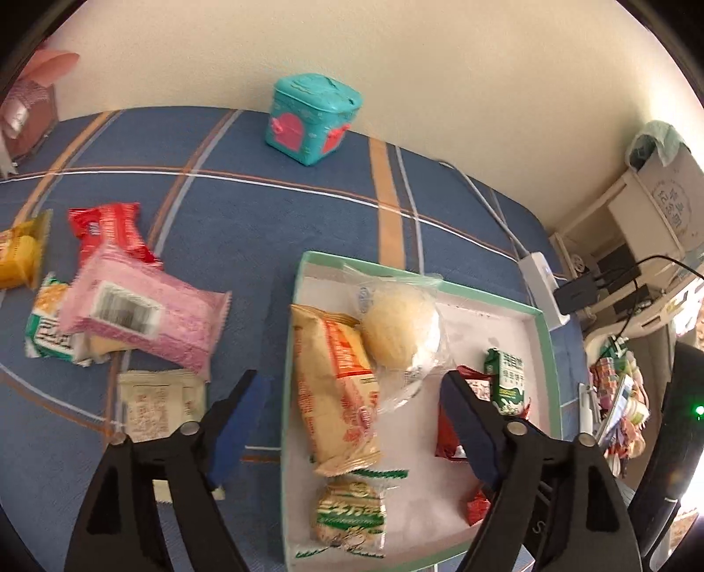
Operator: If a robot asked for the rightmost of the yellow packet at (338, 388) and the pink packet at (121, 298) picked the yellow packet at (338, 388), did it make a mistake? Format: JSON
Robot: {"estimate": "no"}
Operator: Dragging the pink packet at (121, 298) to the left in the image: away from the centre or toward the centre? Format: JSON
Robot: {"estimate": "away from the centre"}
